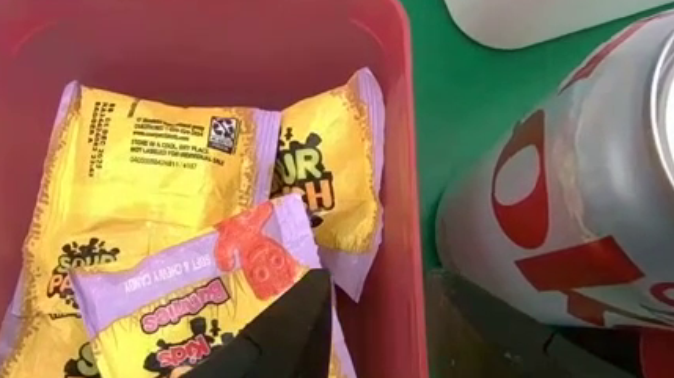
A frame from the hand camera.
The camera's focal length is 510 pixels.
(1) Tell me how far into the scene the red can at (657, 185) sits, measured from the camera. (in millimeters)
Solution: Roughly 90mm from the viewpoint.
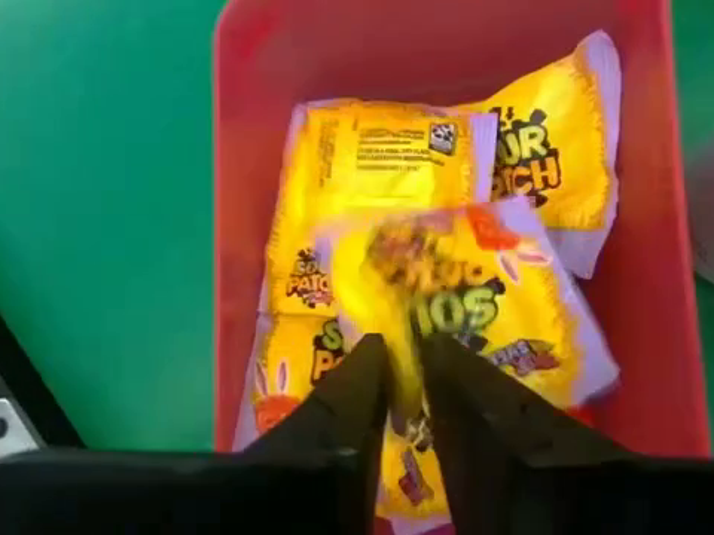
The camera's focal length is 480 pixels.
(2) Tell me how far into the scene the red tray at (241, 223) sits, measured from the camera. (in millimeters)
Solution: Roughly 151mm from the viewpoint.
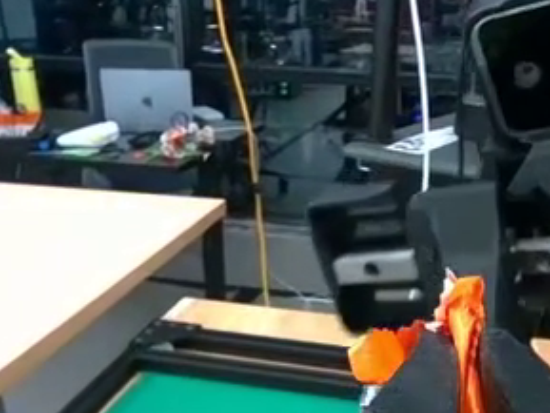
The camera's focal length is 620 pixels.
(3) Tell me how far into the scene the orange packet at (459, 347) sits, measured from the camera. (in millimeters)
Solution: Roughly 91mm from the viewpoint.
